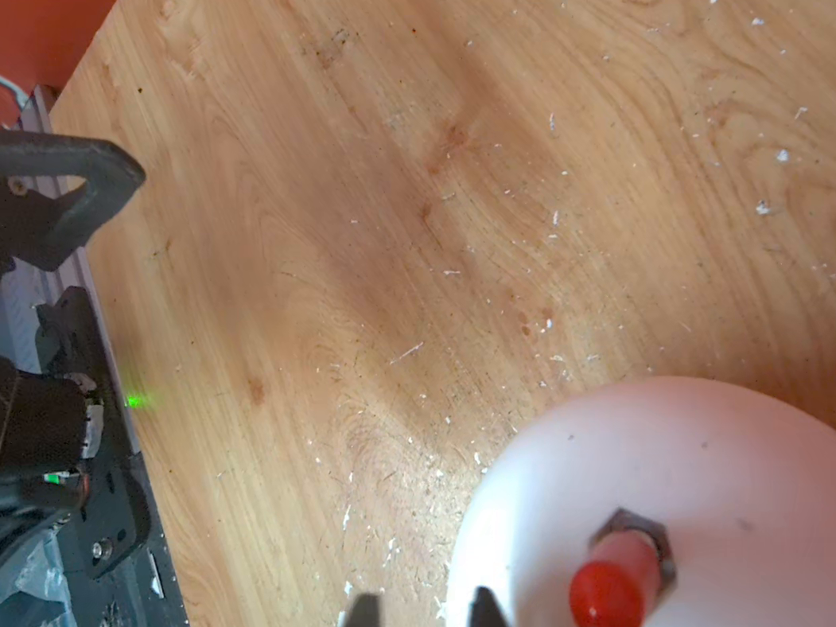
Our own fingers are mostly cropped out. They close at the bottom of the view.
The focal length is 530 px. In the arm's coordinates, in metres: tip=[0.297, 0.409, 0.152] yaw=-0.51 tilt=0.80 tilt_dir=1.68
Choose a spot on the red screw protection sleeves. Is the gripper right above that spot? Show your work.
Red screw protection sleeves: pixel (609, 598)
Where the gripper would land: (490, 580)
Error right in the picture ≈ 0.033 m
Error up in the picture ≈ 0.009 m (as if seen from straight overhead; perspective puts the point's pixel below the landing spot)
Picture right, in the arm's axes = (cos(yaw), sin(yaw)) = (cos(-0.51), sin(-0.51)) = (0.873, -0.488)
Picture up, in the arm's axes = (-sin(yaw), cos(yaw)) = (0.488, 0.873)
Move = error right × picture right + error up × picture up = 0.033 × (0.873, -0.488) + 0.009 × (0.488, 0.873) = (0.033, -0.008) m
New position = tip + move = (0.297, 0.409) + (0.033, -0.008) = (0.330, 0.401) m
Distance to move = √(0.033² + (-0.008)²) = 0.034 m
Lined up (within 0.02 m)? 0.034 ≥ 0.02, so no
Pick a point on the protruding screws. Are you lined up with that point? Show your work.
Protruding screws: pixel (627, 525)
Where the gripper would land: (490, 580)
Error right in the picture ≈ 0.031 m
Error up in the picture ≈ 0.015 m
Picture right, in the arm's axes = (cos(yaw), sin(yaw)) = (cos(-0.51), sin(-0.51)) = (0.873, -0.488)
Picture up, in the arm's axes = (-sin(yaw), cos(yaw)) = (0.488, 0.873)
Move = error right × picture right + error up × picture up = 0.031 × (0.873, -0.488) + 0.015 × (0.488, 0.873) = (0.034, -0.002) m
New position = tip + move = (0.297, 0.409) + (0.034, -0.002) = (0.331, 0.407) m
Distance to move = √(0.034² + (-0.002)²) = 0.034 m
Lined up (within 0.02 m)? 0.034 ≥ 0.02, so no
